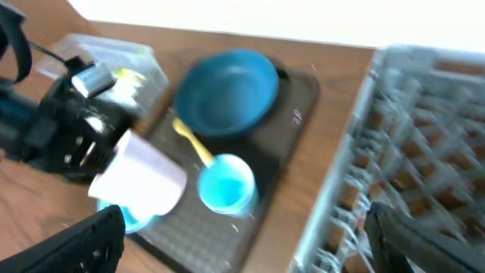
From where the picture was taken, the black tray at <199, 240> is about 38.8 cm away.
The left/right gap between the gripper fingers and the black tray measures 6.6 cm left.
In my own camera frame, to point at the black tray I have to go down.
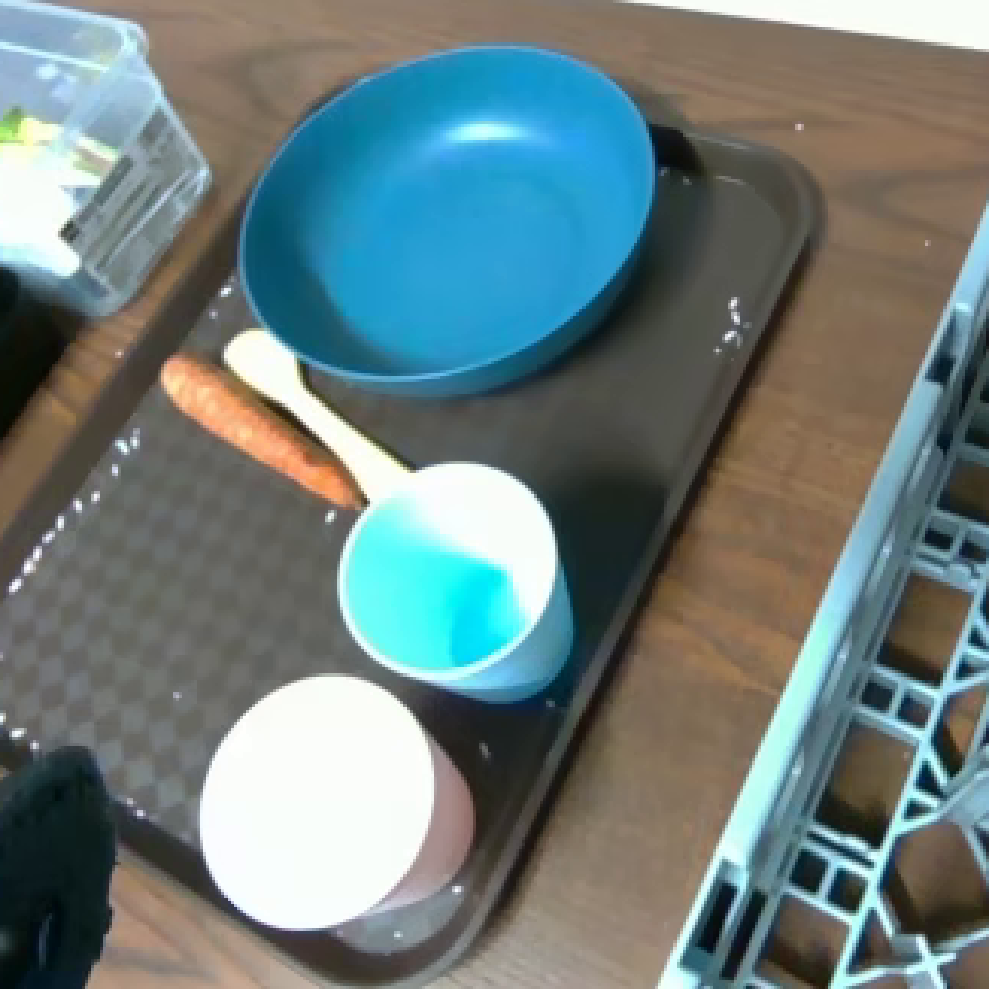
From where the picture was taken, the black tray at <144, 611> is about 45.0 cm away.
The left/right gap between the gripper fingers and the carrot measures 17.5 cm left.
